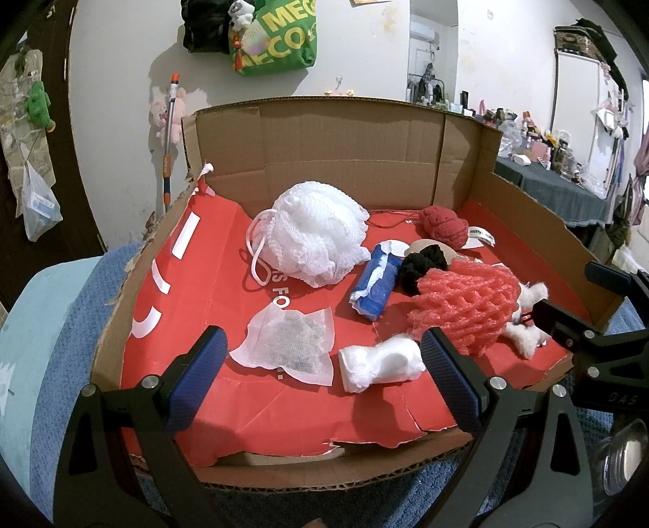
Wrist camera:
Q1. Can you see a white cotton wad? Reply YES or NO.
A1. YES

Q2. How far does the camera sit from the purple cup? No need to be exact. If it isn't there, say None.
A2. None

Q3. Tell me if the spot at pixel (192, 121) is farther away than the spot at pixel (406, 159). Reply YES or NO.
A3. NO

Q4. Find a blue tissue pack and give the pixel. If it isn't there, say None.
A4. (376, 284)

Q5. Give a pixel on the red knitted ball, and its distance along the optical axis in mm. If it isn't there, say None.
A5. (444, 225), 239mm

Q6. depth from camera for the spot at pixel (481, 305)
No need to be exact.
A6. It's about 121mm away.

